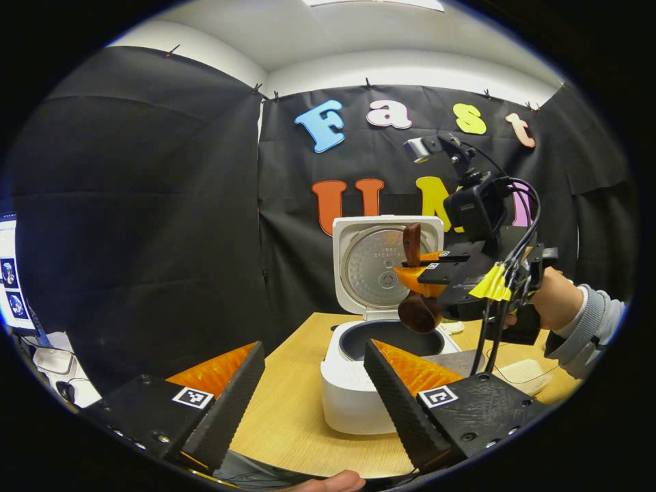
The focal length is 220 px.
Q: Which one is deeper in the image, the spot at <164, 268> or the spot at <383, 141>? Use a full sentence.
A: Depth comparison of the spot at <383, 141> and the spot at <164, 268>: the farther is the spot at <383, 141>.
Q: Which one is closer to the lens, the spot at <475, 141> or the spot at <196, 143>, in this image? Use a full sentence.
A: Of the spot at <475, 141> and the spot at <196, 143>, nearest the camera position is the spot at <196, 143>.
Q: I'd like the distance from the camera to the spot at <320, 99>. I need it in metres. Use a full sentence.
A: The estimated depth of the spot at <320, 99> from the camera is 0.932 meters.
